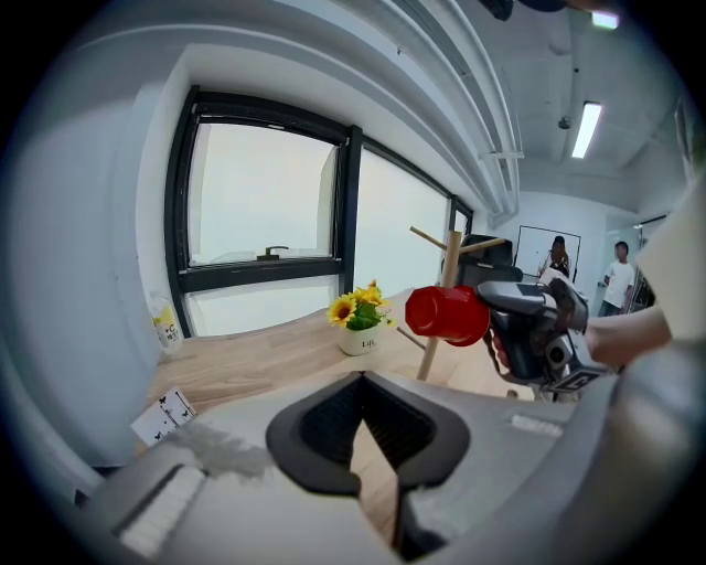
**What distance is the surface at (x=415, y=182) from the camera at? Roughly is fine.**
137 centimeters

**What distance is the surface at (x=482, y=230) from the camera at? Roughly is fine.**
237 centimeters

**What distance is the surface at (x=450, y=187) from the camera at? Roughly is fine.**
160 centimeters

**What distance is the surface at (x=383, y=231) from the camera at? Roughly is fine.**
123 centimeters

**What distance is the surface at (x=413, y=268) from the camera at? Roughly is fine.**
161 centimeters

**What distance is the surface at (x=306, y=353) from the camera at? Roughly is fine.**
44 centimeters

